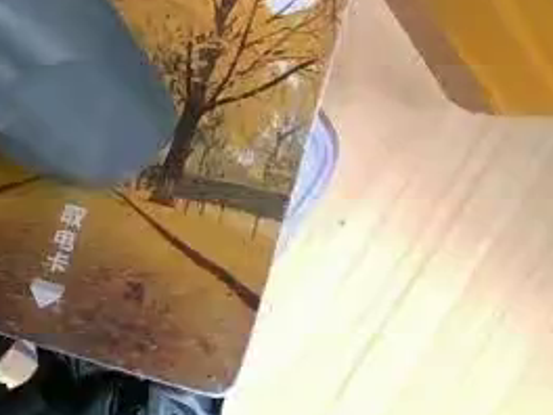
From where this photo was taken, how far away is the card seen at (229, 105) in inches?
5.0
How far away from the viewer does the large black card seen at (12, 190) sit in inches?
not in view
is the camera less than 7 inches away from the surface at (250, 168)
yes
